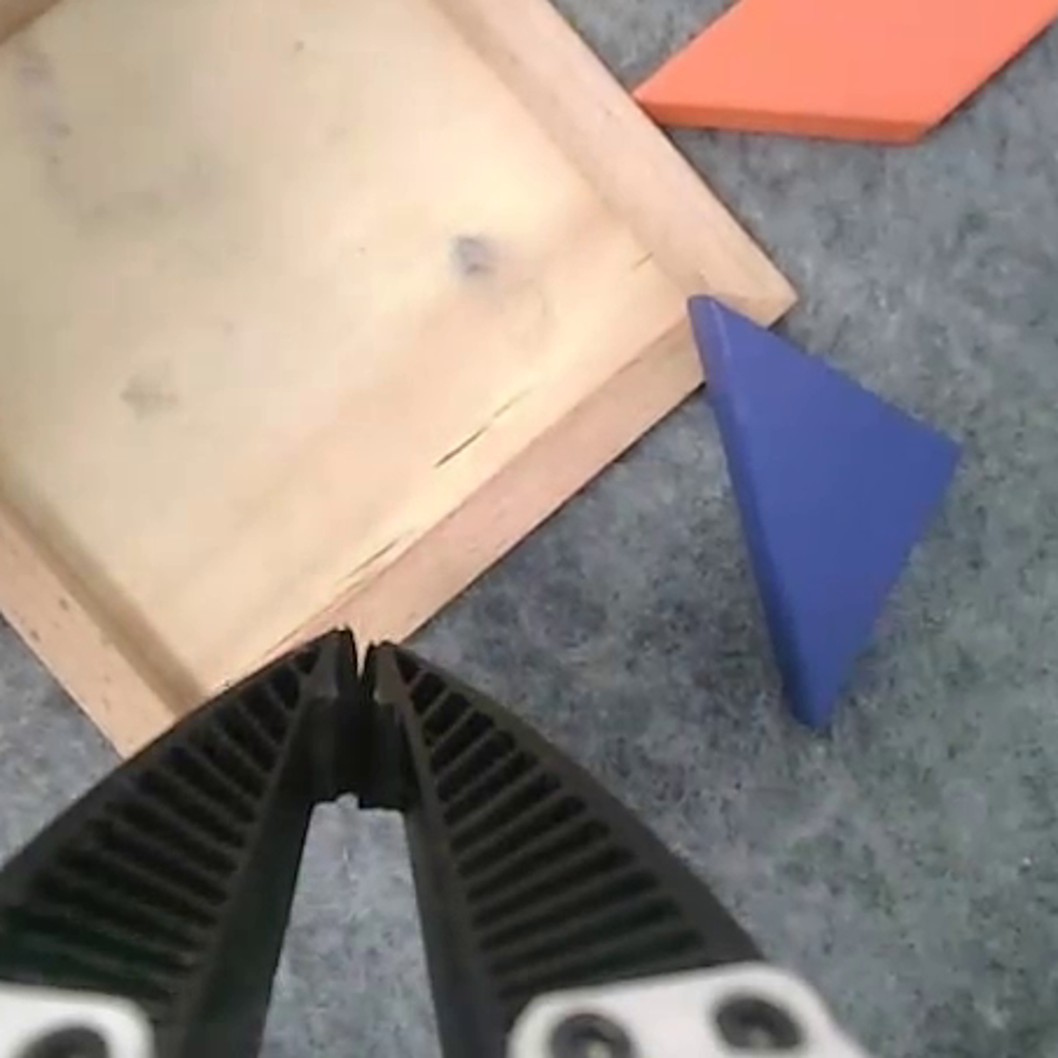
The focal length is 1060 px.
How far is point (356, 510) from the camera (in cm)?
16.7
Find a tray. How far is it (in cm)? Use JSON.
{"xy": [608, 141], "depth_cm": 17.0}
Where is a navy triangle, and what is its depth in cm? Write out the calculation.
Pixel: (813, 503)
Opposite edges: (741, 518), (954, 463)
Span in the image = √((954 − 741)² + (518 − 463)²) = 220 px
True span ≈ 3.3 cm
Distance = focal length × true span / span in the image = 1060 × 3.3 / 220 = 15.9 cm
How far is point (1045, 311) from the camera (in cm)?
17.5
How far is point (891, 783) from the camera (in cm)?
16.9
